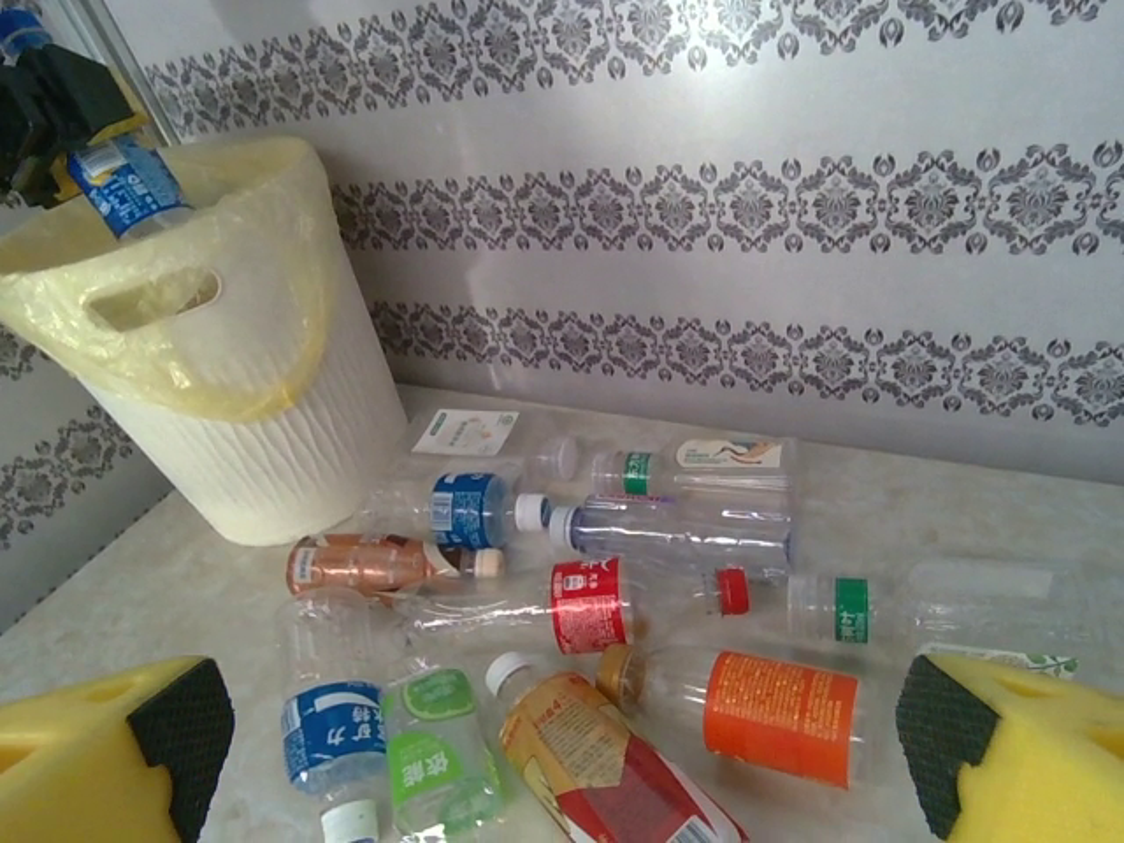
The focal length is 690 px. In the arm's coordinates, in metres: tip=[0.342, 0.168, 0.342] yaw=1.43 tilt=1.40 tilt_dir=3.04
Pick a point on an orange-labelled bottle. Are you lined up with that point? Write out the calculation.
Orange-labelled bottle: at (782, 717)
Going straight down, the gripper lands: below the image
Error right in the image ≈ 0.056 m
Error up in the image ≈ 0.146 m
Image right, in the arm's axes = (cos(yaw), sin(yaw)) = (cos(1.43), sin(1.43)) = (0.140, 0.990)
Image up, in the arm's axes = (-sin(yaw), cos(yaw)) = (-0.990, 0.140)
Move = error right × image right + error up × image up = 0.056 × (0.140, 0.990) + 0.146 × (-0.990, 0.140) = (-0.137, 0.076) m
Goal = tip + move = (0.342, 0.168) + (-0.137, 0.076) = (0.205, 0.244) m
Distance to move = √((-0.137)² + 0.076²) = 0.157 m
Lined up (within 0.02 m)? 0.157 ≥ 0.02, so no
